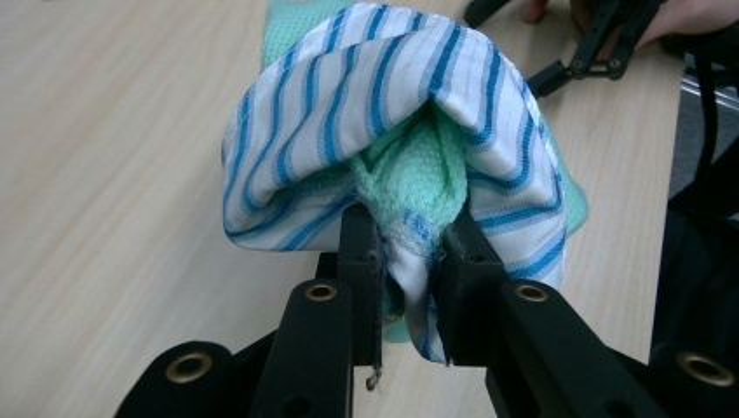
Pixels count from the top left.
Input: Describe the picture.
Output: A black gripper pinches a bunched blue-and-white striped and mint green cloth above a light wooden table, with another black gripper and part of a hand at the top right.
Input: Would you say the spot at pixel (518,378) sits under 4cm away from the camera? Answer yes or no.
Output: no
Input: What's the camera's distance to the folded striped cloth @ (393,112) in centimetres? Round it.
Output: 8
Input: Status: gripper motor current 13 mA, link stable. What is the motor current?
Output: 13 mA
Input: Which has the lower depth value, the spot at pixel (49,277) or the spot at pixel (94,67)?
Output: spot at pixel (49,277)
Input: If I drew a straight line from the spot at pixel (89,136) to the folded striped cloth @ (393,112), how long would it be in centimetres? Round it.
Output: 27
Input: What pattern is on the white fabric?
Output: Blue stripes
